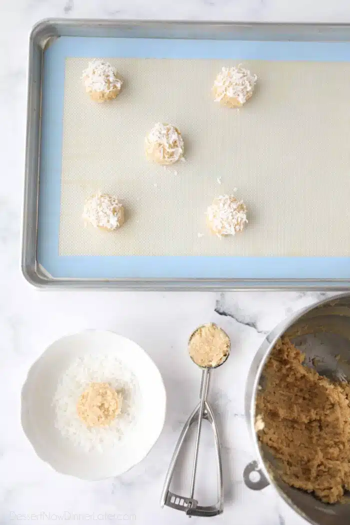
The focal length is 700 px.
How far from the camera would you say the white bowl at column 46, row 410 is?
around 80.5 cm
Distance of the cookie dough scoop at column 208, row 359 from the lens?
around 81.8 cm
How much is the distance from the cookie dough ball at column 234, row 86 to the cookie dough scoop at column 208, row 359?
around 33.0 cm
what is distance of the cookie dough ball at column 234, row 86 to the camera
around 85.1 cm
